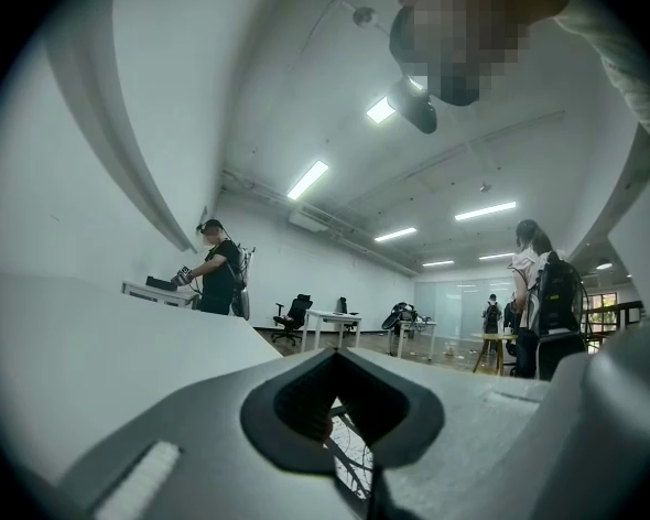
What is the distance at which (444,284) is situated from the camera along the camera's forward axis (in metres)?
5.462

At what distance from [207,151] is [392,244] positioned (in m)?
5.820

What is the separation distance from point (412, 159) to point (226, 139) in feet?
10.021

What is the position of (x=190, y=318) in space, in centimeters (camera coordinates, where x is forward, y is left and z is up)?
(57.9, 57.9, -24.6)

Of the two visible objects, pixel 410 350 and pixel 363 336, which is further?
pixel 363 336

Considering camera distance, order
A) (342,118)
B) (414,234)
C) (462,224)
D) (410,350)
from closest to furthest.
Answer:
(342,118), (410,350), (462,224), (414,234)

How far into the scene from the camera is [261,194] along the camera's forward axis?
3422mm

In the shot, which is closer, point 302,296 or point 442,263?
point 302,296

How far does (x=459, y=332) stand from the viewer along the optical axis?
179.78 inches

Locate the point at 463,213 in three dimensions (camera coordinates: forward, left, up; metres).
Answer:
(2.485, -2.556, 0.901)

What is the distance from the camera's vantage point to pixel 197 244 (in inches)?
108.04

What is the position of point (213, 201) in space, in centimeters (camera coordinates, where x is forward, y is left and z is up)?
(300.7, 231.1, 123.0)

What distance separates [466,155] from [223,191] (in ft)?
16.236

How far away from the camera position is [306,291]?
4232 millimetres

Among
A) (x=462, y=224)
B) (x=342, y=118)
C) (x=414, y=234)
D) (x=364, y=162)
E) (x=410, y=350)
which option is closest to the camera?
(x=342, y=118)

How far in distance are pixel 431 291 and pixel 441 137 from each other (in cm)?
562.2

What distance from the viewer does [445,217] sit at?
3840 mm

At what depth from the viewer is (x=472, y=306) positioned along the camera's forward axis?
4.515m

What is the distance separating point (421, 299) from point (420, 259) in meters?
1.633

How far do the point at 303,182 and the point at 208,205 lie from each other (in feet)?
6.146

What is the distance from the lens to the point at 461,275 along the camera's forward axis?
507.6 cm

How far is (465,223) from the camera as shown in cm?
381.9

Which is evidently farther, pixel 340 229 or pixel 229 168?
pixel 340 229
